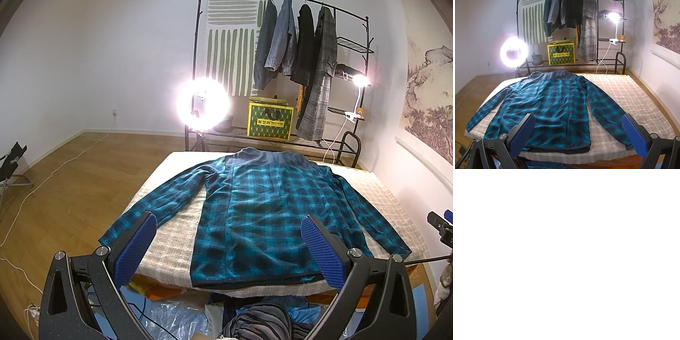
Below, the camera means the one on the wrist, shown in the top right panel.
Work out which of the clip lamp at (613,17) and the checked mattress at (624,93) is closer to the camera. The checked mattress
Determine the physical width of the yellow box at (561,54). 32.6 centimetres
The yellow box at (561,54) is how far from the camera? 118.2 centimetres
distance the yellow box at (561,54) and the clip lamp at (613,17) 73.1 centimetres
